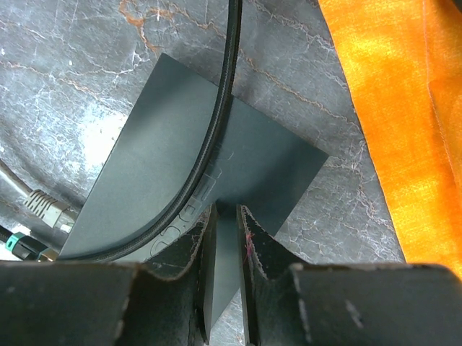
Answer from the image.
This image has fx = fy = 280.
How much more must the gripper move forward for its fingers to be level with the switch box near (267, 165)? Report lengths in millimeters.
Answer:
About 18 mm, forward only.
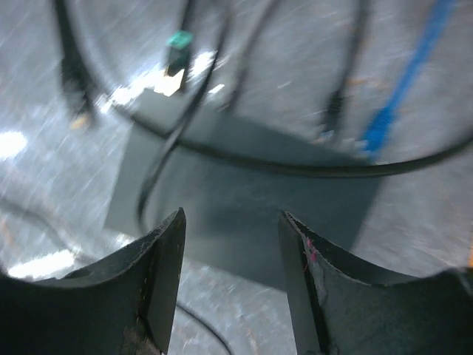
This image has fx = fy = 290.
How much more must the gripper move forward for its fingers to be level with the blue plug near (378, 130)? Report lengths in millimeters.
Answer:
About 67 mm, forward only.
